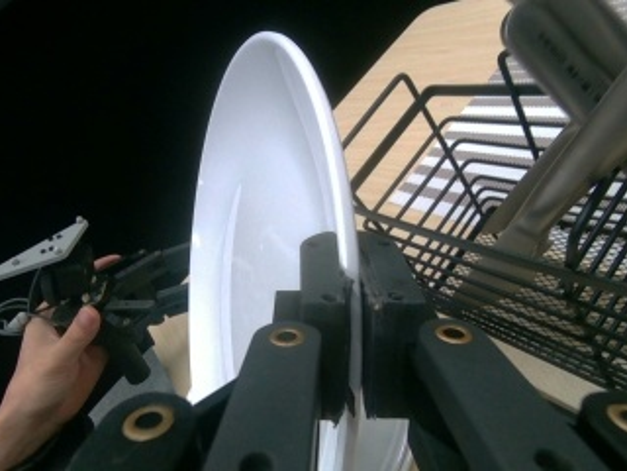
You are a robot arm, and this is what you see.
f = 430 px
Could you tell me how far apart the surface at 163,159 and the surface at 159,140 really are? Give it in cm. Format: JSON

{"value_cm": 5.5}

What's the depth to the surface at 187,73? Give it in cm. Format: JSON

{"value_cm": 118.2}

Say the depth of the surface at 590,183. Give it in cm. Format: JSON

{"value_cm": 11.7}

At what distance from the camera does the surface at 161,189 appear? Give it in cm. Format: JSON

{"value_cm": 121.0}

